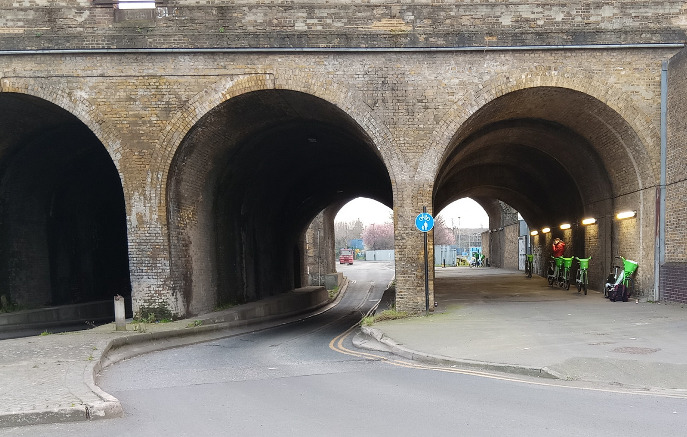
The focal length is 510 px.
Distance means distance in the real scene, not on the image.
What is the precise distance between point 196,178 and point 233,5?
4545 millimetres

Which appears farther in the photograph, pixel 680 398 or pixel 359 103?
pixel 359 103

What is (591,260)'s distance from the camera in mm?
17167

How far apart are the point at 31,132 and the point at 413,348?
12.4 m

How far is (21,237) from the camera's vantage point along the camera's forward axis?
15.6 metres

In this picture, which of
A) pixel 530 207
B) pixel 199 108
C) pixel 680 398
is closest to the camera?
pixel 680 398

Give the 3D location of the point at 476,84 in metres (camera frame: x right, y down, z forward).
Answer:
(3.22, -3.25, 12.32)

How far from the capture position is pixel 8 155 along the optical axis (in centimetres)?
1443

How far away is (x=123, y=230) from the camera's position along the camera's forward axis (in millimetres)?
20605

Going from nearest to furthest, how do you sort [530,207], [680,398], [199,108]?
1. [680,398]
2. [199,108]
3. [530,207]

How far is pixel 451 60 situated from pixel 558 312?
644 cm

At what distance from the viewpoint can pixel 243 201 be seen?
17.9 metres

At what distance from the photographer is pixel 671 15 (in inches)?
491

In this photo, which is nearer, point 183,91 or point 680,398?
point 680,398

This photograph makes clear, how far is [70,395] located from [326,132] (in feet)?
40.6

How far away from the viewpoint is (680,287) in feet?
38.7

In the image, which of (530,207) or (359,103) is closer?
(359,103)

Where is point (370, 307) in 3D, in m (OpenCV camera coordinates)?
(1.27, 4.16, 23.95)

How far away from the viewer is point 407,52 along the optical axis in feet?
40.4

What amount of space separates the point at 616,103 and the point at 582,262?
19.8 feet

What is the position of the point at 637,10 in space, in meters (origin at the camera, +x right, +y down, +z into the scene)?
(7.18, -5.08, 12.47)

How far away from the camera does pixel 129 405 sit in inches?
230

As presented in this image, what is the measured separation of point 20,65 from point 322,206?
18.8 meters
